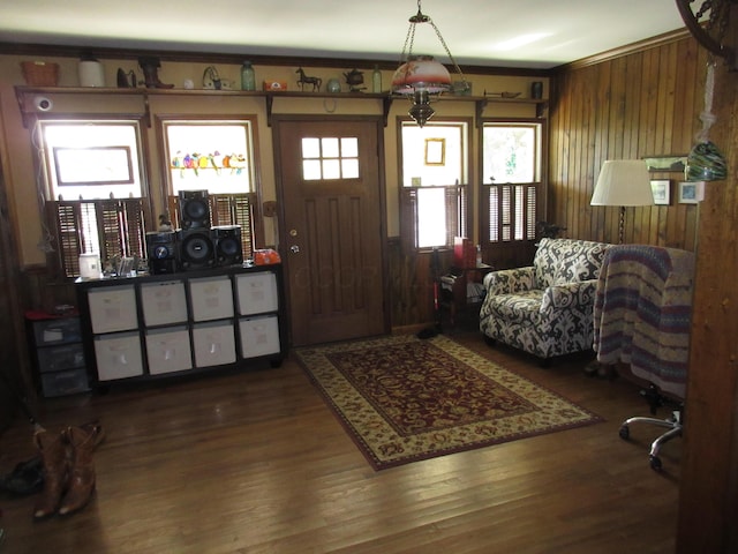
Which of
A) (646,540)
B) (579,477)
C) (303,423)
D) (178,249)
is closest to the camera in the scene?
(646,540)

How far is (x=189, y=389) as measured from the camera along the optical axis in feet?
13.0

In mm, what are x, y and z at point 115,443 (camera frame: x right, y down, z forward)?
(-1460, 961, 3104)

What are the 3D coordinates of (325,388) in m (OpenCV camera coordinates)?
(-0.31, 0.79, 3.84)

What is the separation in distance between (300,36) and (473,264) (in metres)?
2.43

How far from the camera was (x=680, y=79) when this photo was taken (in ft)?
12.9

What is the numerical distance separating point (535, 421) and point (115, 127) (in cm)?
376

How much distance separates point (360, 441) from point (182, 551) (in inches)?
44.3

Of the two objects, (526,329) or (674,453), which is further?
(526,329)

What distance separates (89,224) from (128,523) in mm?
2586

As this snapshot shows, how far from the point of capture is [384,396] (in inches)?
144

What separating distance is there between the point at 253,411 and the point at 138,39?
279cm

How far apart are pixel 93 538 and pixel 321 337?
112 inches

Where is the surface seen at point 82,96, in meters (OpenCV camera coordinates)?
(-2.15, -1.36, 4.04)

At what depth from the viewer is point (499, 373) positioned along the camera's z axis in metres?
4.02

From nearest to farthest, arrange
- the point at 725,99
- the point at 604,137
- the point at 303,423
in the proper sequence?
1. the point at 725,99
2. the point at 303,423
3. the point at 604,137

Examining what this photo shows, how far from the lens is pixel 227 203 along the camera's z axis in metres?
4.49

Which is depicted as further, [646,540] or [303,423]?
[303,423]

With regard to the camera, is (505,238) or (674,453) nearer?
(674,453)

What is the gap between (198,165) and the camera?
14.6 feet

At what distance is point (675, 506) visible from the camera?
235cm

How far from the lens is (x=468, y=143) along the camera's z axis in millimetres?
5168

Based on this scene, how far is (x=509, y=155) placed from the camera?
5398mm
